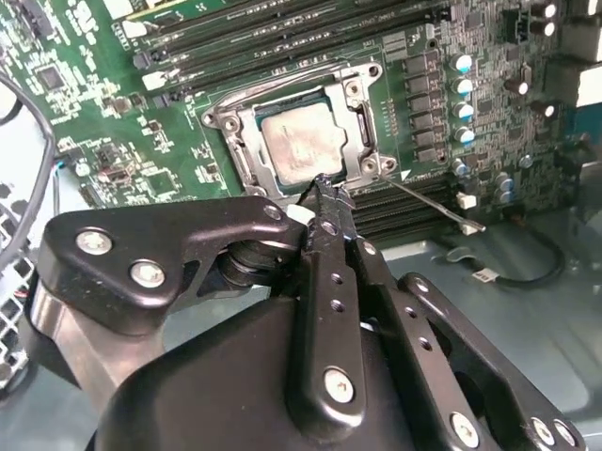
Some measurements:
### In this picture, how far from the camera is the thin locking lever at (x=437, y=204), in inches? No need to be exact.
9 in

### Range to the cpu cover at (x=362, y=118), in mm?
208 mm

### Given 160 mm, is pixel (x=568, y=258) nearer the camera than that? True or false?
false

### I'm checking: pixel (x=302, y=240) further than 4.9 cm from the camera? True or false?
true

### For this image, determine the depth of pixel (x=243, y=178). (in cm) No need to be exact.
23 cm

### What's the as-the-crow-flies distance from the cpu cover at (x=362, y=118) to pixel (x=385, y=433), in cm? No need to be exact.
17 cm

